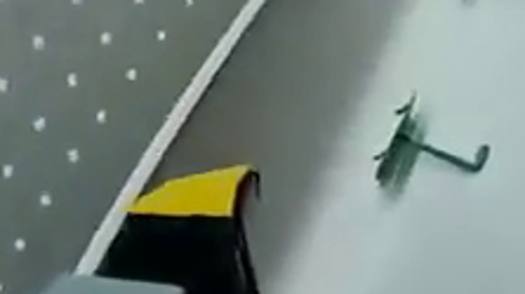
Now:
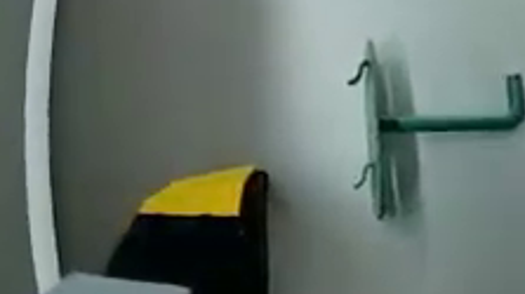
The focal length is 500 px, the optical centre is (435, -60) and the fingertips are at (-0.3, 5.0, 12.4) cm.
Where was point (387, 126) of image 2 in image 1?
[403, 138]
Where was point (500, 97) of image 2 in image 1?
[472, 152]
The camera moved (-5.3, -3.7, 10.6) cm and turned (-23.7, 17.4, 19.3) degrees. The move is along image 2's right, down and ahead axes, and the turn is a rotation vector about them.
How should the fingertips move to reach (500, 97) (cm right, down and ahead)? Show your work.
Same point in image 1: (472, 152)
Lens distortion: too large to triangulate
Depth by eye: about 13.0 cm
Right of the camera: about 1.8 cm
Down from the camera: about 4.3 cm
From the fingertips = (right, down, depth) - fingertips = (1.8, 4.3, 13.0) - (-0.3, 5.0, 12.4) = (2.1, -0.7, 0.6) cm
Would closing now pinch that exact spot? maybe
